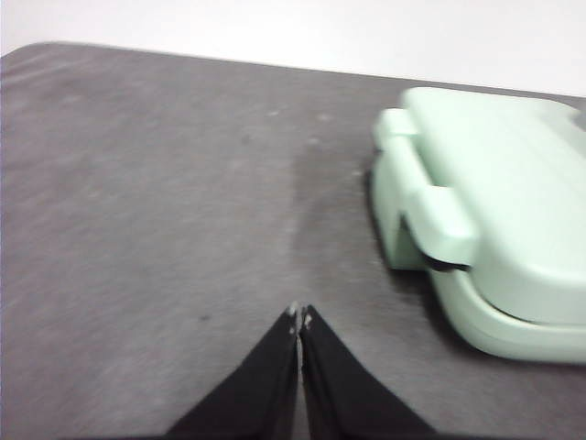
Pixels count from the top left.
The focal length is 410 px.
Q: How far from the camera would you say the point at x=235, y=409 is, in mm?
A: Around 73 mm.
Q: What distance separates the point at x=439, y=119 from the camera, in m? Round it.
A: Around 0.32 m.
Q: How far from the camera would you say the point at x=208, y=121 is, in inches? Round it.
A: Around 19 in.
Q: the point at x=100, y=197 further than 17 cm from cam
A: Yes.
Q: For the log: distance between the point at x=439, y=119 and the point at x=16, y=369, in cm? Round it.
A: Around 31 cm.
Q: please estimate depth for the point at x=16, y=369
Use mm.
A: Around 216 mm.
